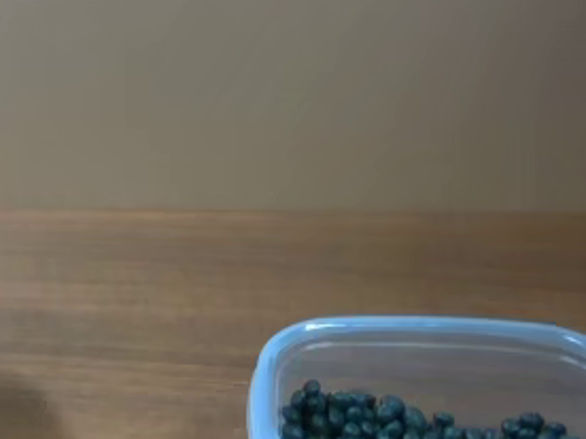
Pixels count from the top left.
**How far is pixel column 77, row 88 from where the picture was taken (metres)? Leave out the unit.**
0.582

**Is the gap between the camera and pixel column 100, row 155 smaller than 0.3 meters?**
Nope.

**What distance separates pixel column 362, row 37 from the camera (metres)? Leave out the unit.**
0.578

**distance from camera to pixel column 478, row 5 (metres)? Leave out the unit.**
0.573

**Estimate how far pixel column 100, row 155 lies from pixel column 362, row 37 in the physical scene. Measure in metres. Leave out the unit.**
0.245

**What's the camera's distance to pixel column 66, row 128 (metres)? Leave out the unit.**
0.596

